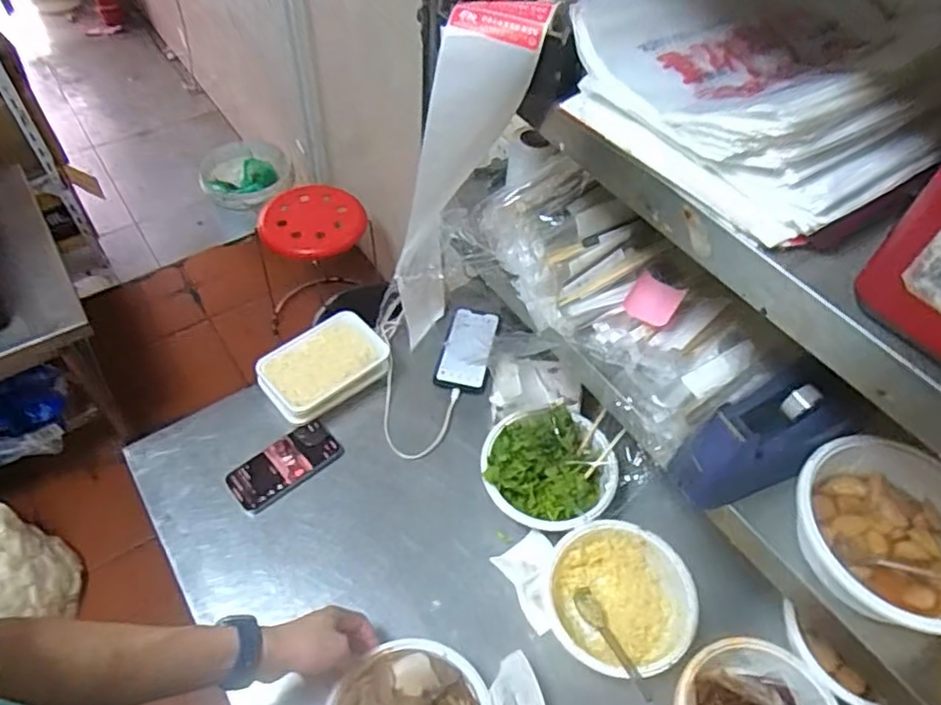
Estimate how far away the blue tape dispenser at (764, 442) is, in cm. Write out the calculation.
Opposite edges: (678, 489), (844, 387)
Actual size across the view ≈ 18.1 cm
Apparent size = √((844 − 678)² + (489 − 387)²) = 195 px
Focal length ≈ 650 px
Depth = focal length × actual size ÷ apparent size = 650 × 18.1 ÷ 195 = 60.3 cm
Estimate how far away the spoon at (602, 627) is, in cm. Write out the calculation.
Opposite edges: (574, 591), (653, 701)
Actual size across the view ≈ 15.1 cm
Apparent size = √((653 − 574)² + (701 − 591)²) = 135 px
Depth = focal length × actual size ÷ apparent size = 650 × 15.1 ÷ 135 = 72.7 cm
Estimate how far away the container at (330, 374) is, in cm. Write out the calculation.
Opposite edges: (269, 399), (379, 335)
Actual size across the view ≈ 18.4 cm
Apparent size = √((379 − 269)² + (399 − 335)²) = 127 px
Depth = focal length × actual size ÷ apparent size = 650 × 18.4 ÷ 127 = 94.2 cm
